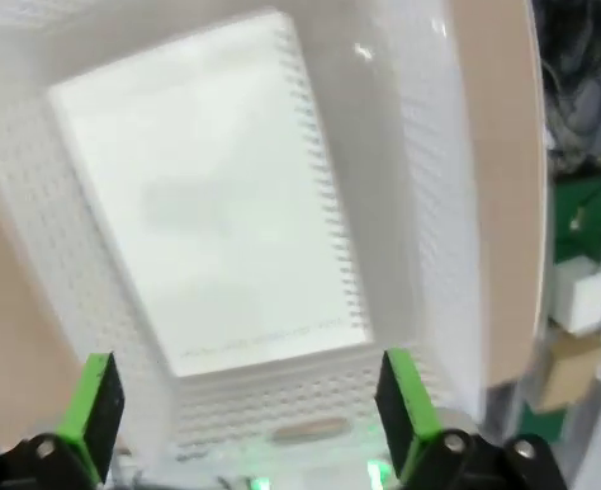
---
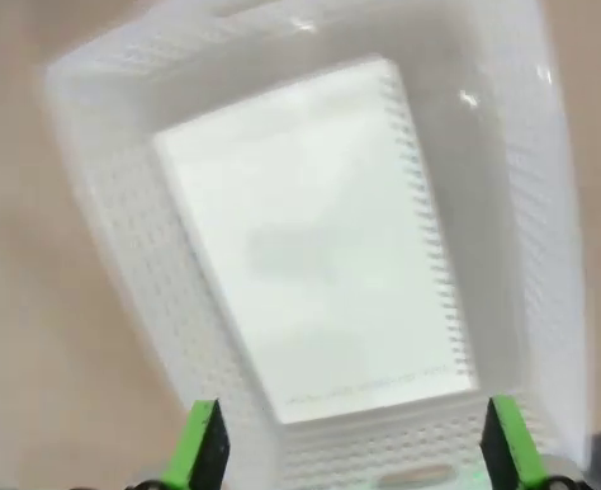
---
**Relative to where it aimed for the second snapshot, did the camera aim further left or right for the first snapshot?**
right

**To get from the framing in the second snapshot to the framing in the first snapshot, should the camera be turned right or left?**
right

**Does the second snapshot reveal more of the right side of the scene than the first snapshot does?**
no

